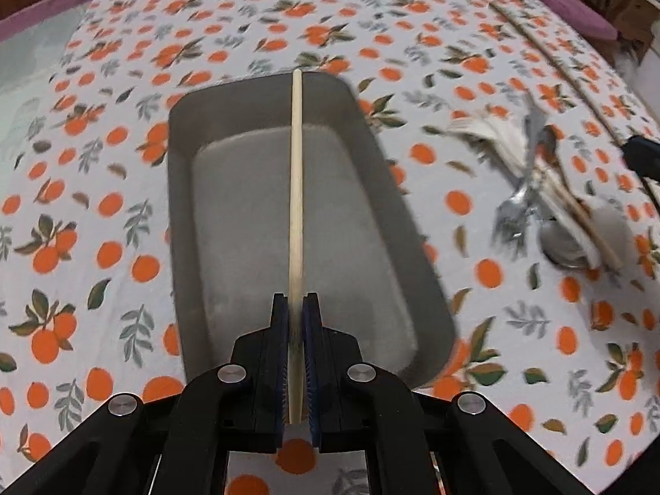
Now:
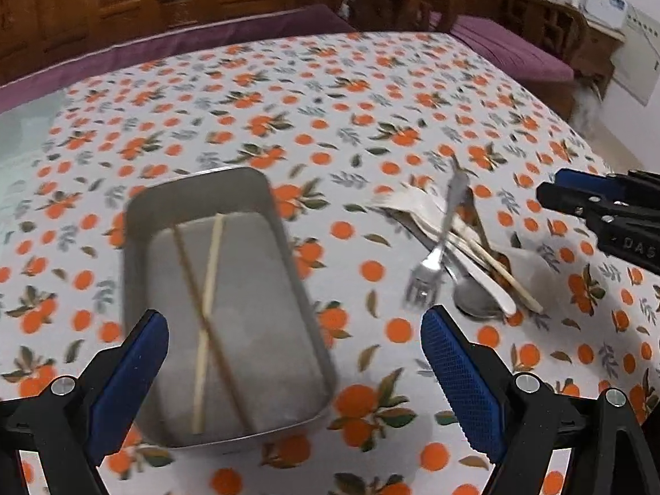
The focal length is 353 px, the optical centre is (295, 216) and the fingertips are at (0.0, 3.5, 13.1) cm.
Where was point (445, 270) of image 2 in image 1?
[531, 210]
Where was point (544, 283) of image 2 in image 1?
[619, 239]
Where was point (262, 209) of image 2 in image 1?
[335, 122]
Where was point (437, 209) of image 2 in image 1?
[519, 142]
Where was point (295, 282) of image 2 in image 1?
[383, 207]
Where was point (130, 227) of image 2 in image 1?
[174, 138]
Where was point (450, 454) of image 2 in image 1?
[537, 415]
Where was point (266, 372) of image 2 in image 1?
[347, 317]
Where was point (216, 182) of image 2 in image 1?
[282, 86]
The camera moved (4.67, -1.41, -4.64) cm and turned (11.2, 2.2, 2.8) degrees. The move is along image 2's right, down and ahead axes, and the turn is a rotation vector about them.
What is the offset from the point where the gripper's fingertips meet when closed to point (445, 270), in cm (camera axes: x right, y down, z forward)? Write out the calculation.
Match in image 1: (531, 210)
Lens distortion: too large to triangulate
Estimated depth ≈ 28.5 cm
Right of the camera ≈ 13.1 cm
Down from the camera ≈ 4.7 cm
Offset = (right, down, depth) - fingertips = (13.1, 4.7, 28.5) - (0.0, 3.5, 13.1) = (13.1, 1.2, 15.4) cm
Between the fingers? no
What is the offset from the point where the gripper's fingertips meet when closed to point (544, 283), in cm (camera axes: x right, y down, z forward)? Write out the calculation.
Match in image 1: (619, 239)
Lens distortion: too large to triangulate
Estimated depth ≈ 25.8 cm
Right of the camera ≈ 22.6 cm
Down from the camera ≈ 6.1 cm
Offset = (right, down, depth) - fingertips = (22.6, 6.1, 25.8) - (0.0, 3.5, 13.1) = (22.6, 2.6, 12.7) cm
Between the fingers? no
